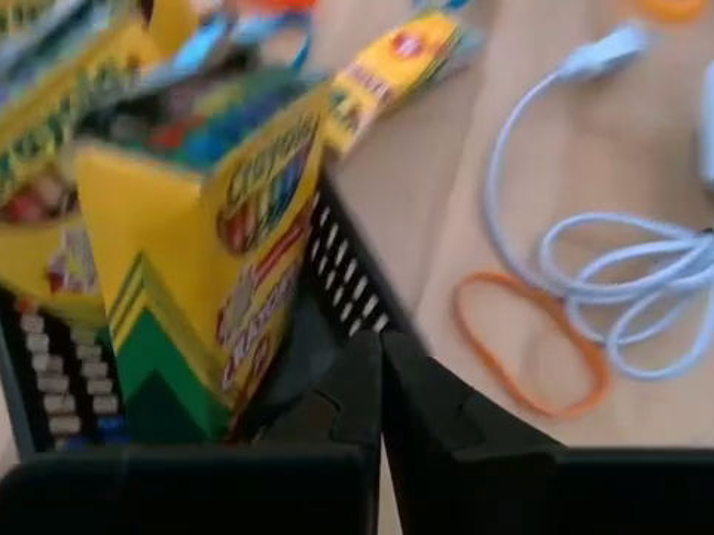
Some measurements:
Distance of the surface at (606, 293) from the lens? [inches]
7.5 in
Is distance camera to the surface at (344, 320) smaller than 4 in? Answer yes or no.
no
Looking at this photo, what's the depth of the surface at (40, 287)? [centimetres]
12.8 cm
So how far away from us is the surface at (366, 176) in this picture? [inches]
8.7 in
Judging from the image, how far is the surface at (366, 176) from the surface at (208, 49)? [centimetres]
11.6 cm
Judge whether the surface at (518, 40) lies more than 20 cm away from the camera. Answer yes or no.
yes
